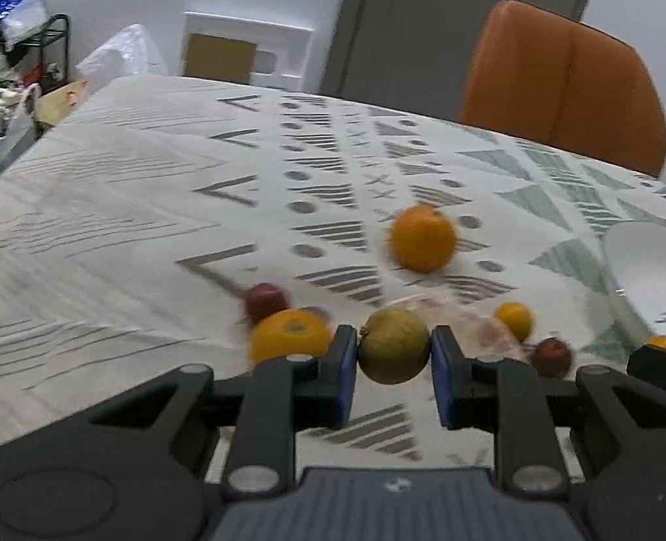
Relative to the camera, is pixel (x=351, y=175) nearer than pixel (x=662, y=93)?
yes
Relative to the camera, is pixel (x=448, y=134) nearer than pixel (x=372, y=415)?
no
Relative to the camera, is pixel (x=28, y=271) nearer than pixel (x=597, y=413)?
no
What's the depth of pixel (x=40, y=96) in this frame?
138.8 cm
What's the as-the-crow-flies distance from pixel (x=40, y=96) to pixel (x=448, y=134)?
152.9 cm
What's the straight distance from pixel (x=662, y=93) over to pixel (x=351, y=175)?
125.1 cm
